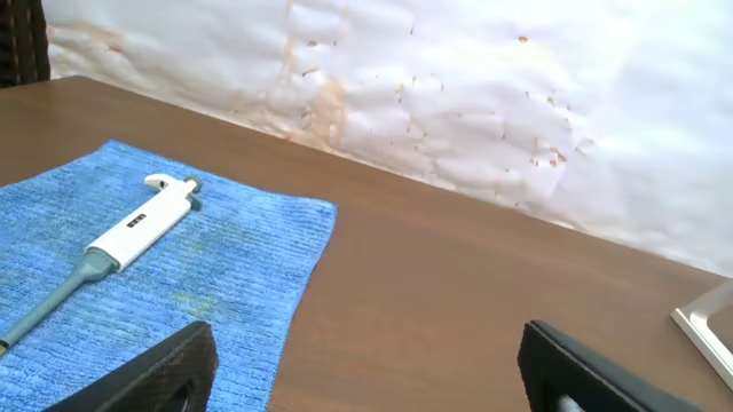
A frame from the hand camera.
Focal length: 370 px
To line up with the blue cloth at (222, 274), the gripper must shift left.
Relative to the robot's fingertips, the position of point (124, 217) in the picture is higher.
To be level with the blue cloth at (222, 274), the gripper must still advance 0.187 m.
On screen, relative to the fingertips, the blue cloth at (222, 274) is higher.
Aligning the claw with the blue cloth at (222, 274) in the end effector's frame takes 0.132 m left and 0.125 m down.
